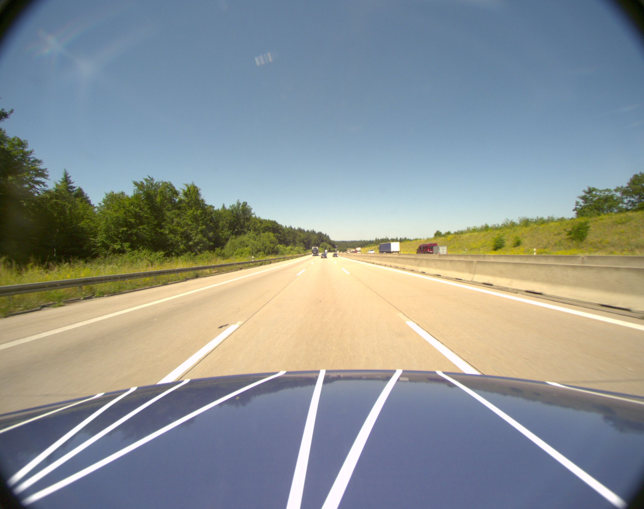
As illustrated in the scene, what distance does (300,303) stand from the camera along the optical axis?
7582mm

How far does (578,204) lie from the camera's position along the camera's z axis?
5417cm

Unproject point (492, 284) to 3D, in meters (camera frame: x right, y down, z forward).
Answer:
(6.87, 1.12, 9.16)

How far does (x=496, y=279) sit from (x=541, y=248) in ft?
115

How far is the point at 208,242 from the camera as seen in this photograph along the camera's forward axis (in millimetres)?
49527

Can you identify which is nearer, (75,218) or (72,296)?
(72,296)

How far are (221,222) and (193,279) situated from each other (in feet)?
205

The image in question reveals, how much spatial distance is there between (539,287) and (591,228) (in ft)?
121

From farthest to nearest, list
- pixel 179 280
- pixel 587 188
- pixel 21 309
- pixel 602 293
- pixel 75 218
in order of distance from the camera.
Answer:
pixel 587 188 > pixel 75 218 > pixel 179 280 > pixel 21 309 > pixel 602 293

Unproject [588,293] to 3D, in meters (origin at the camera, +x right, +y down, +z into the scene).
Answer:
(6.94, 0.96, 5.92)

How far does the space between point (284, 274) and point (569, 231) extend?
1645 inches

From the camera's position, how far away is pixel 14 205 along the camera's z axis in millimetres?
24008

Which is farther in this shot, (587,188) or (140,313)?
(587,188)

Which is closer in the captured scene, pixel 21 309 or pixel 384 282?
pixel 21 309

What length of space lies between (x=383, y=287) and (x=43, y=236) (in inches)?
1775

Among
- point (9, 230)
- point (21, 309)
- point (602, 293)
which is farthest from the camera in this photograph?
point (9, 230)

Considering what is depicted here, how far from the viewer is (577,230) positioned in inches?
1175

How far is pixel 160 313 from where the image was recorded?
22.2ft

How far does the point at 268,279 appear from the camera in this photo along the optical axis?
14.9 m

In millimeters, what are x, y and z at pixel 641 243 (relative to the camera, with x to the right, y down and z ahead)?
(31864, -1391, 22616)

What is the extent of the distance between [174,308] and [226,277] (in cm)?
1033

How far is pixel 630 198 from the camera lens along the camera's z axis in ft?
165

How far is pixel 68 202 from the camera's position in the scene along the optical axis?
35.1 m
